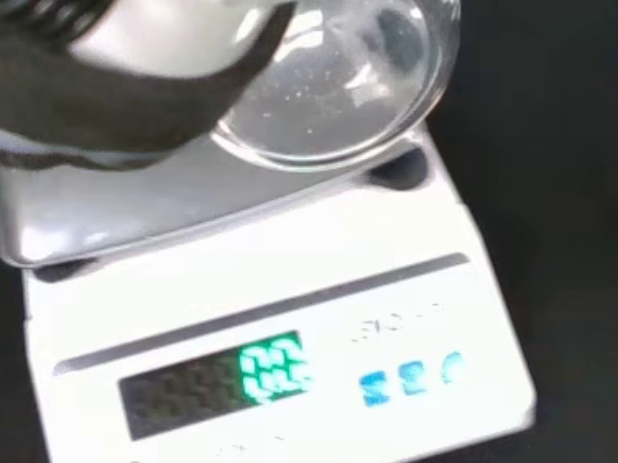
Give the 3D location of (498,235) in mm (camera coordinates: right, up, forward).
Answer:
(85, -2, 450)

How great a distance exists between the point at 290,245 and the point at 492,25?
0.184m

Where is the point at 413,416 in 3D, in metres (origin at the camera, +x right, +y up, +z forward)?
(0.041, -0.072, 0.399)

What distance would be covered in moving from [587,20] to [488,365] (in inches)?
8.28

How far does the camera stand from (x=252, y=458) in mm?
395

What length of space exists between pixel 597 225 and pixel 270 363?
6.26 inches

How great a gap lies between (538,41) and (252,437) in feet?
0.834

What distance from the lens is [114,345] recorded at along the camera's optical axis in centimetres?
40.5

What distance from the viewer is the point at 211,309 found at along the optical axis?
410 mm

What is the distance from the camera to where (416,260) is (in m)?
0.416

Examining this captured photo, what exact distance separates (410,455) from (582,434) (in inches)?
2.64

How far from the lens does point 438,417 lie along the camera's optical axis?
399mm

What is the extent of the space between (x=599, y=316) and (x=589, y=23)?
0.564 ft

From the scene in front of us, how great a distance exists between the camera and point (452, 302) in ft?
1.346

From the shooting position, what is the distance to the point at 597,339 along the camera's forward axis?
416 millimetres

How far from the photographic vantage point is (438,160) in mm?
442

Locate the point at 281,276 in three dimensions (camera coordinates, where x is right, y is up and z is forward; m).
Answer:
(-0.011, -0.019, 0.415)

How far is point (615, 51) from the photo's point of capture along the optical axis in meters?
0.503
